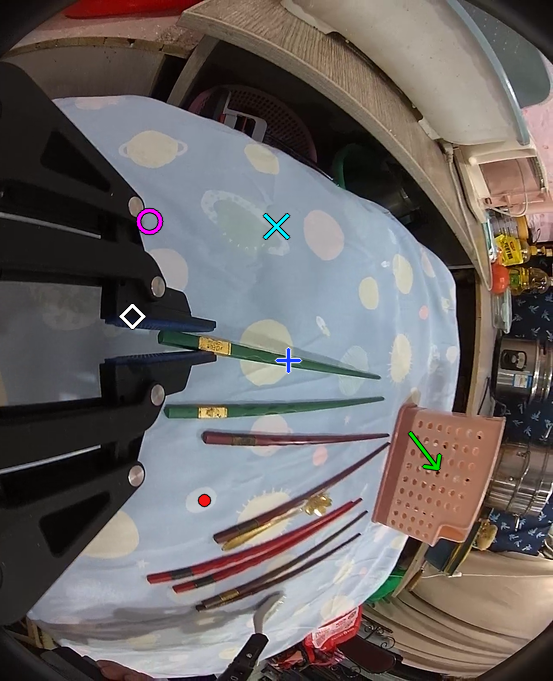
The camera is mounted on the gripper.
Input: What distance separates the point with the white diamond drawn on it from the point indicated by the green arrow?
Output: About 34.2 cm apart.
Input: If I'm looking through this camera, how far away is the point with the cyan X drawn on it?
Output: 18.4 cm or so.
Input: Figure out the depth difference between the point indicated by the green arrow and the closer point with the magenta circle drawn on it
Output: 12.0 cm more distance.
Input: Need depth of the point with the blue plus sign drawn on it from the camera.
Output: Maybe 19.7 cm.
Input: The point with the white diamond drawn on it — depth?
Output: That's 7.1 cm.
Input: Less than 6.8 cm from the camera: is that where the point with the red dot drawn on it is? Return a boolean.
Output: False
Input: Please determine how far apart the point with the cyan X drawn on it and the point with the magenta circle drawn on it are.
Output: It comes to 9.4 cm.
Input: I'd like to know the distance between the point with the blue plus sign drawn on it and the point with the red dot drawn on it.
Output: The distance is about 12.4 cm.
